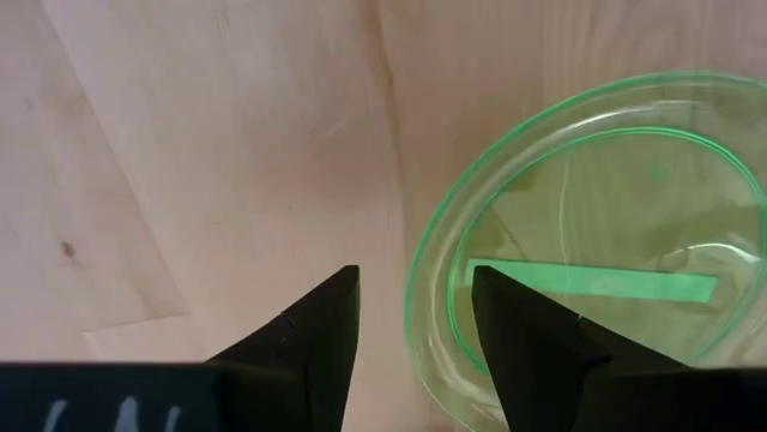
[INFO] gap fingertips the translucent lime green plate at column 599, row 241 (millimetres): 78
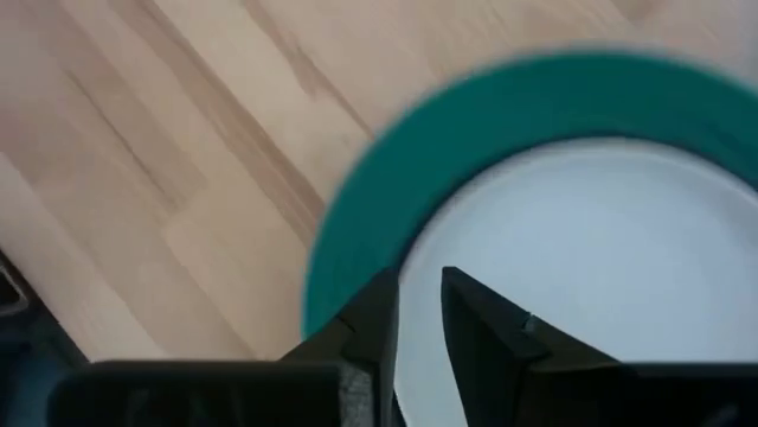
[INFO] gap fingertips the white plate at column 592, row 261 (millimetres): 131
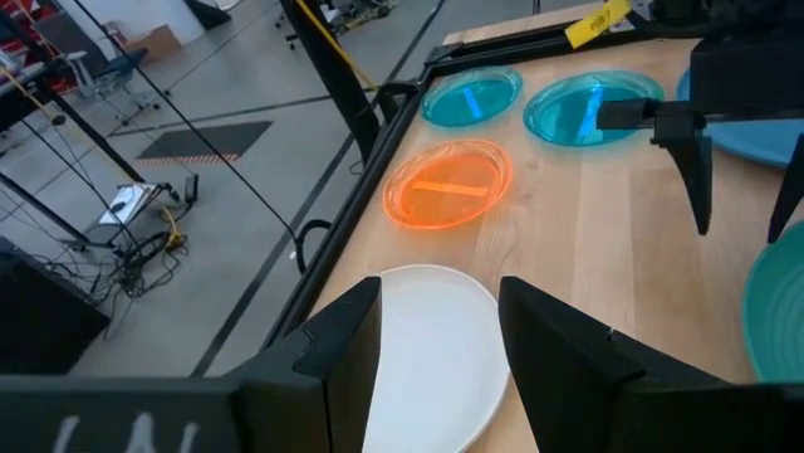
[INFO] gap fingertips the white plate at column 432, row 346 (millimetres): 257
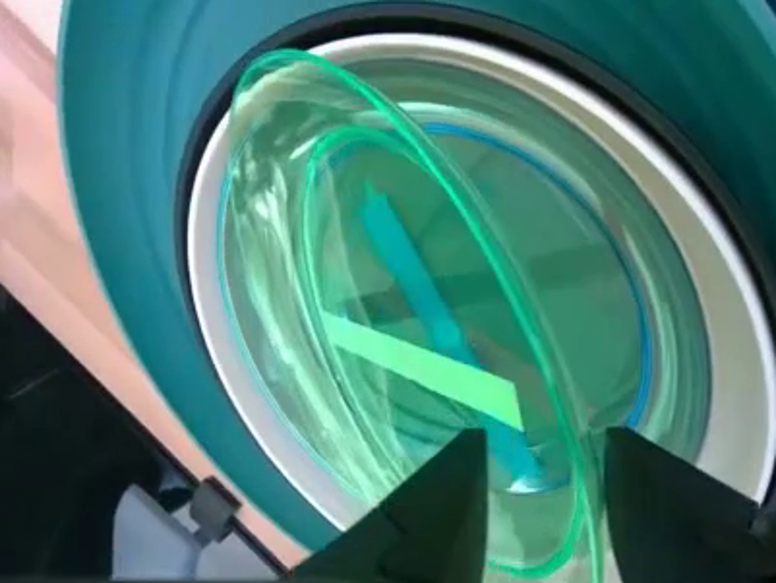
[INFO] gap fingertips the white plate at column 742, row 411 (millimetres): 52
